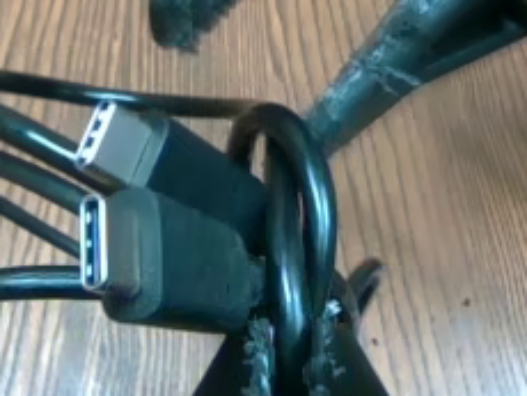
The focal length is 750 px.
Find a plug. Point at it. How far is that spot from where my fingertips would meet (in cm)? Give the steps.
Where the fingertips would meet: at (297, 356), depth ≈ 9.5 cm
Plug: at (168, 266), depth ≈ 9.2 cm
Ahead = object depth − fingertip depth = 9.2 − 9.5 = -0.3 cm
Right of the fingertips ≈ -1.6 cm
Down from the fingertips ≈ -1.2 cm
Total distance = √(ahead² + right² + down²) = √((-0.3)² + (-1.6)² + (-1.2)²) = 2.0 cm
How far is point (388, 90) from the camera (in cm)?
12.1
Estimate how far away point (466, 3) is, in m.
0.12
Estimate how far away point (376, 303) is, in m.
0.39
